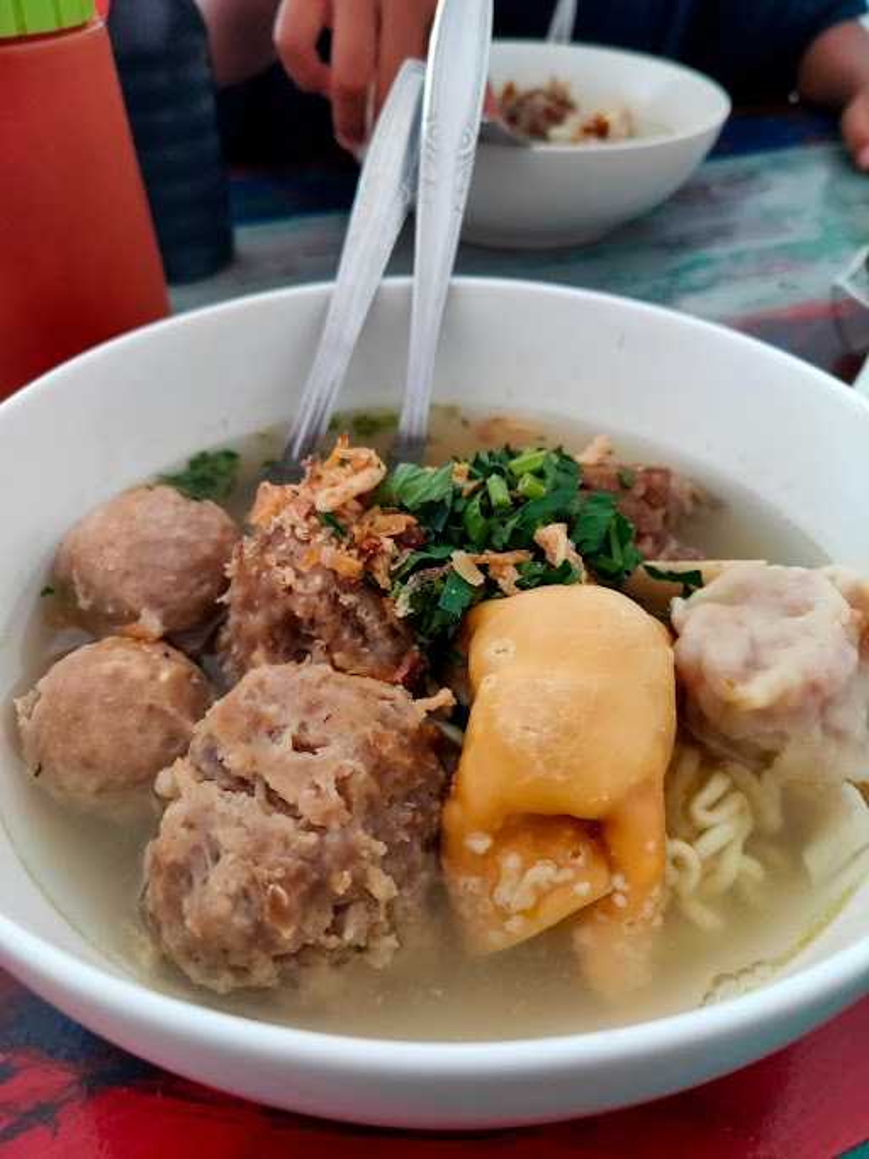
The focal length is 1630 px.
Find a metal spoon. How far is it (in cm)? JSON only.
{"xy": [360, 262], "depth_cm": 42.9}
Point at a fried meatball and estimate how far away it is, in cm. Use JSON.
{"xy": [296, 830], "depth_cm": 32.3}
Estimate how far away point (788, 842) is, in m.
0.36
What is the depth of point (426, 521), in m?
0.38
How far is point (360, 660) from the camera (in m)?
0.36
